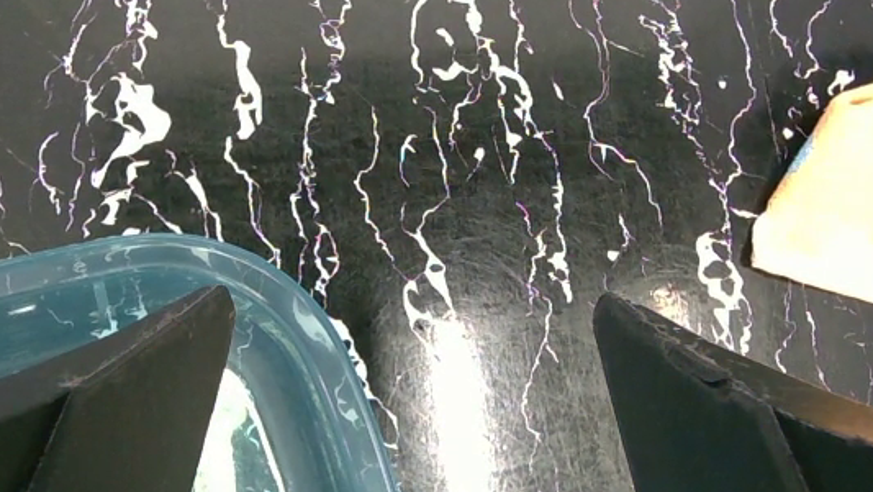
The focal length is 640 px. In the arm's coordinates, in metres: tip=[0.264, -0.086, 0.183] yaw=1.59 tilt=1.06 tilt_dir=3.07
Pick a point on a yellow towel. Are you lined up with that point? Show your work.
Yellow towel: at (850, 225)
Spot straight below the gripper: (360, 327)
Offset right in the picture ≈ 0.278 m
Offset up in the picture ≈ 0.062 m
Picture right, in the arm's axes = (cos(yaw), sin(yaw)) = (cos(1.59), sin(1.59)) = (-0.019, 1.000)
Picture up, in the arm's axes = (-sin(yaw), cos(yaw)) = (-1.000, -0.019)
Move = offset right * picture right + offset up * picture up = 0.278 * (-0.019, 1.000) + 0.062 * (-1.000, -0.019) = (-0.067, 0.277) m
New position = tip + move = (0.264, -0.086) + (-0.067, 0.277) = (0.197, 0.191) m
Distance to move = sqrt((-0.067)^2 + 0.277^2) = 0.285 m
Lined up (within 0.02 m)? 0.285 >= 0.02, so no
